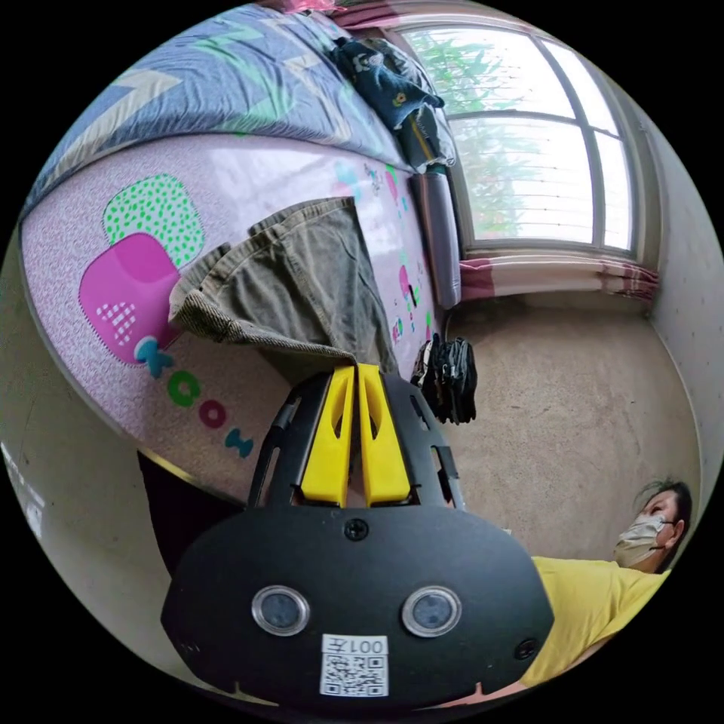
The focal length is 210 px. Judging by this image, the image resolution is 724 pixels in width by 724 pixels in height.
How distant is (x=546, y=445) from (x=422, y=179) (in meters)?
1.877

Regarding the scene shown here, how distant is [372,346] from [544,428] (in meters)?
1.291

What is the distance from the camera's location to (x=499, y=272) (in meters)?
1.530

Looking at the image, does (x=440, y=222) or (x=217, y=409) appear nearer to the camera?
(x=217, y=409)

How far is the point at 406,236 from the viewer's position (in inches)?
39.67

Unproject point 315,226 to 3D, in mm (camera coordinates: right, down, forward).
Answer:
(-116, -318, 414)

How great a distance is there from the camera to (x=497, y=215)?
153.6cm

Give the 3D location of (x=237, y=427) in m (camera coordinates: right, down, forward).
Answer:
(-0.191, 0.090, 0.273)

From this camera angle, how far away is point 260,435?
30.0 cm

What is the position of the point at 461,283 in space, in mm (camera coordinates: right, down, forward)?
(874, -767, 1754)

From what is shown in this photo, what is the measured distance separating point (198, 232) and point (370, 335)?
0.527 metres

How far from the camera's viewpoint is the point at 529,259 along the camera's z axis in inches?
54.80

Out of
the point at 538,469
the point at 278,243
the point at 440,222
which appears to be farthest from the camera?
the point at 440,222

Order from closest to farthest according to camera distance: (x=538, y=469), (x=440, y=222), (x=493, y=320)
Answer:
(x=538, y=469)
(x=440, y=222)
(x=493, y=320)

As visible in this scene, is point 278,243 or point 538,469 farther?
point 538,469

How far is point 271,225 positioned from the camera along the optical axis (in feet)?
1.021

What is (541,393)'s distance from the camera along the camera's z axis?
4.022ft

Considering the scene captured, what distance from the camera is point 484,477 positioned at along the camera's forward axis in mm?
1041

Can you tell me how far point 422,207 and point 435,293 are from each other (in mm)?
716

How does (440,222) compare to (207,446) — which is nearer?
(207,446)

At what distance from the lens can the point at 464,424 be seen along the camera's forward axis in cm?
131.8

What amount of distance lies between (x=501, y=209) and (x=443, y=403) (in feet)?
6.587

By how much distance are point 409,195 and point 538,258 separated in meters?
1.288
